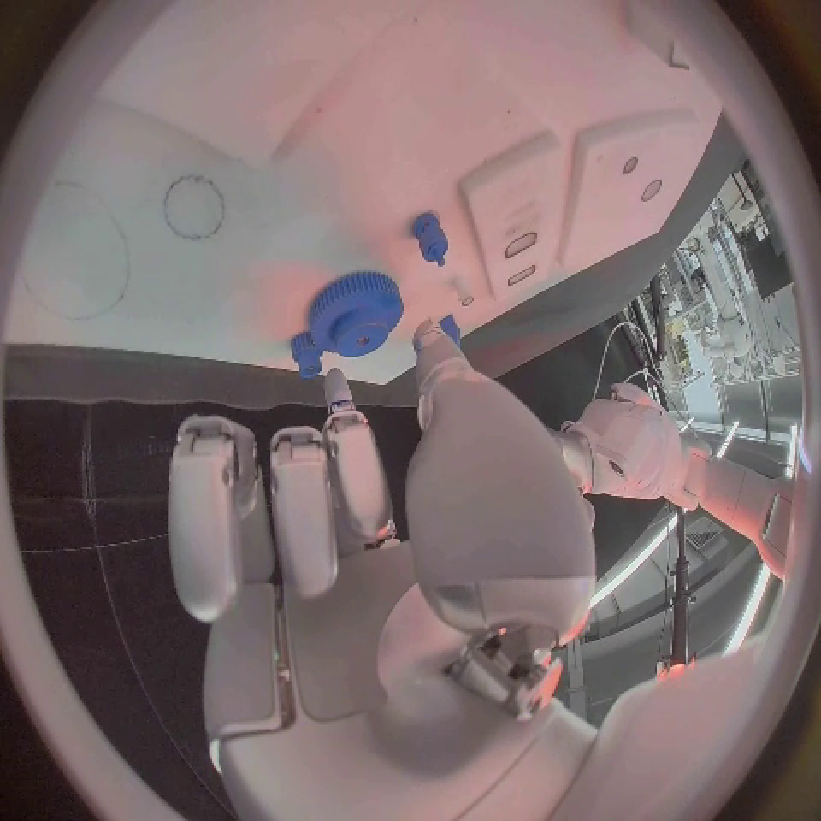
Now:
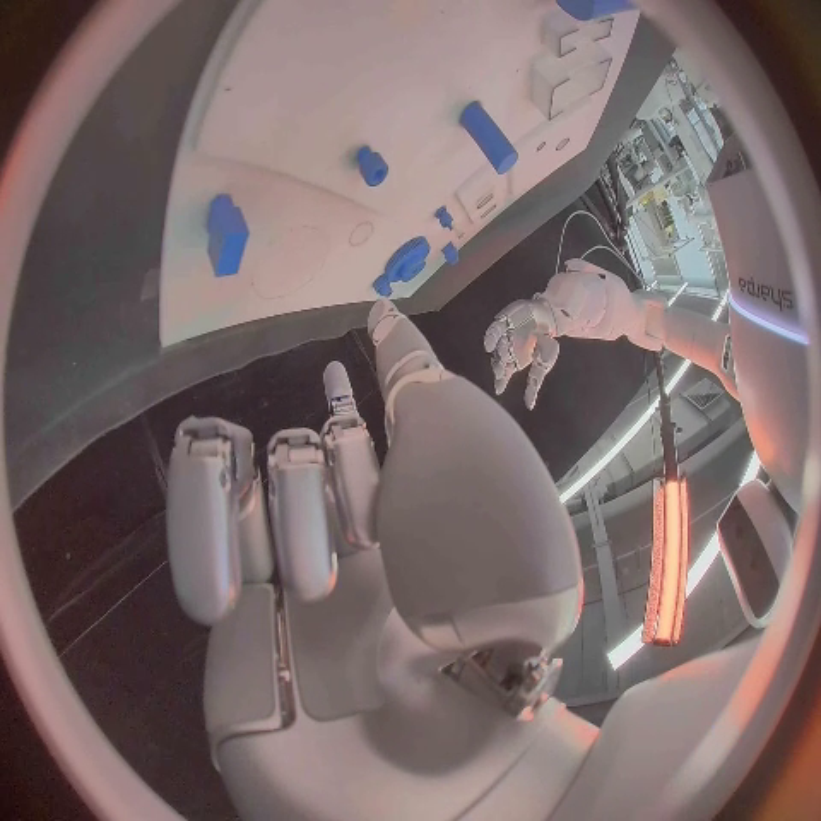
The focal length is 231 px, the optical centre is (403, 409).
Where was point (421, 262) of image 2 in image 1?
[380, 330]
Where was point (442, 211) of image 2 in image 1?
[428, 222]
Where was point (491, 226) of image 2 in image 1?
[520, 315]
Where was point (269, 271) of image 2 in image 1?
out of view
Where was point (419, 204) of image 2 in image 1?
[361, 170]
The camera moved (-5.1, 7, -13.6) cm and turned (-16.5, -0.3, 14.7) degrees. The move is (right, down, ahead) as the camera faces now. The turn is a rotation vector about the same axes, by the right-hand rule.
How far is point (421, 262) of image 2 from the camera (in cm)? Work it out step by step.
Match in image 1: (380, 330)
Lens distortion: too large to triangulate
Depth ≈ 25.6 cm
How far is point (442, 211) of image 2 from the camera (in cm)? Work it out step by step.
Match in image 1: (428, 222)
Lens distortion: too large to triangulate
Depth ≈ 21.0 cm
